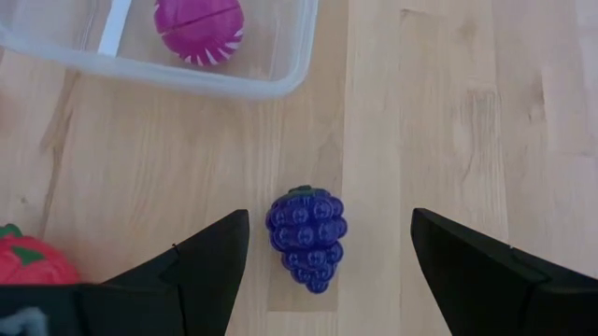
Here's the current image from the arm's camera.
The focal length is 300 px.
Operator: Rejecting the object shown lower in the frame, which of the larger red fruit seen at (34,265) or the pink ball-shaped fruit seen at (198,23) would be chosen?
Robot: The pink ball-shaped fruit.
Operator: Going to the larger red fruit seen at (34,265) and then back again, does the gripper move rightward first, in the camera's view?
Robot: No.
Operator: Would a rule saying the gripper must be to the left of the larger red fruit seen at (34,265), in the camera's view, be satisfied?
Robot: No.
